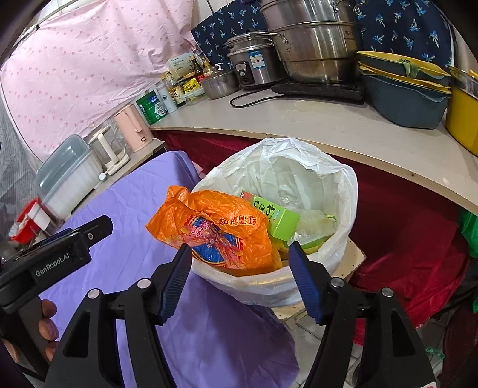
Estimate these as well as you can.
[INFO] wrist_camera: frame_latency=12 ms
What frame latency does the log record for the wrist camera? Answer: The recorded frame latency is 12 ms.
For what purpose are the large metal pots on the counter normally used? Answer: Cooking food
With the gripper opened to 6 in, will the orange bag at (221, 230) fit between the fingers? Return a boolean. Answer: True
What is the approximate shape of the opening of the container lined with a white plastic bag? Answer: Round
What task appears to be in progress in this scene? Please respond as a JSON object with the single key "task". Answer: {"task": "handling discarded packaging at a lined waste bin"}
